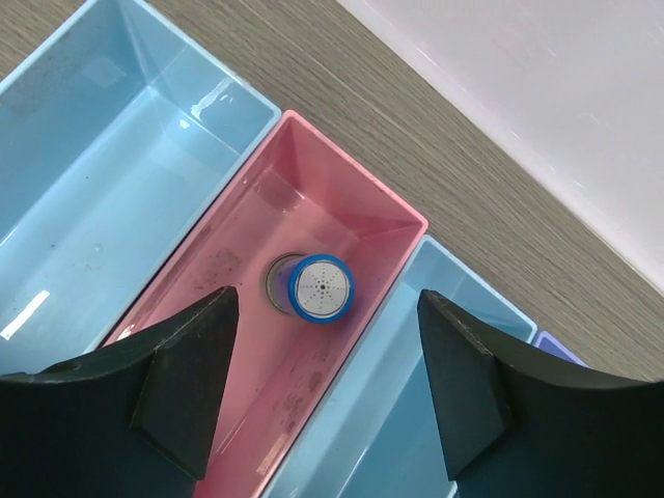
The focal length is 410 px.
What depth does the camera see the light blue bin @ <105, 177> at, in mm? ~195 millimeters
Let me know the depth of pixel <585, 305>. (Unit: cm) ~29.2 centimeters
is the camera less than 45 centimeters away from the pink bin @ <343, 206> yes
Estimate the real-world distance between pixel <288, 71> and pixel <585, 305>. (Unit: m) ~0.259 meters
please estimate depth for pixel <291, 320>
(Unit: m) ~0.218 meters
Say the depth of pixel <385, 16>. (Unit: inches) ~9.8 inches
